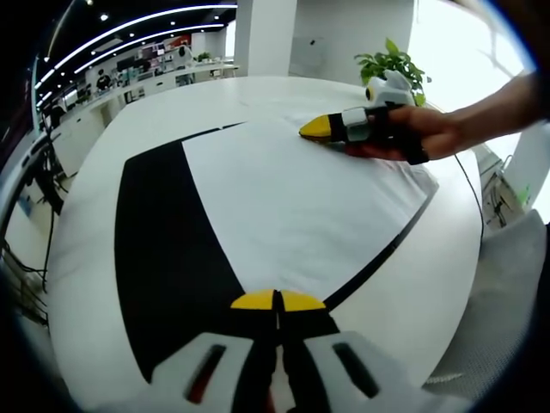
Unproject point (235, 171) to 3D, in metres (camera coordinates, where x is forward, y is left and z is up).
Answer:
(0.208, 0.049, 0.041)

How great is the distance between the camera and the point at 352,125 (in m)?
0.202

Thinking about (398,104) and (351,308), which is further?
(398,104)

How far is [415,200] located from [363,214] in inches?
4.02

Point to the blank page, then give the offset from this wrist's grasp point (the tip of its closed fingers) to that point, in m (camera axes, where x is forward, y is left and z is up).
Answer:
(292, 198), offset (0.068, -0.012, 0.067)

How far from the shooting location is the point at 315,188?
195 millimetres

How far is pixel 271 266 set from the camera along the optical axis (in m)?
0.134

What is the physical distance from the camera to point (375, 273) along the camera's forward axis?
0.136m

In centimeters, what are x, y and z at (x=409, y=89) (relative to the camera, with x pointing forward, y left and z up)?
(17.1, -19.6, 17.4)

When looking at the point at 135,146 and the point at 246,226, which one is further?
the point at 135,146

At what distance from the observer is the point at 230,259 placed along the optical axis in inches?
5.33

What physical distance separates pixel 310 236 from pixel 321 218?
0.024 m

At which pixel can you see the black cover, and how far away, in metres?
(162, 267), 0.124 metres

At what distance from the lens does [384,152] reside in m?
0.210

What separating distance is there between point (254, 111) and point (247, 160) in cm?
21.1

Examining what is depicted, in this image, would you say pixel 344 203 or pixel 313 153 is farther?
pixel 313 153

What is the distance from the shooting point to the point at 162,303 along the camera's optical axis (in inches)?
4.08

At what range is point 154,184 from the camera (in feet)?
0.617

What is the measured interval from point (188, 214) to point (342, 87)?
1.153m
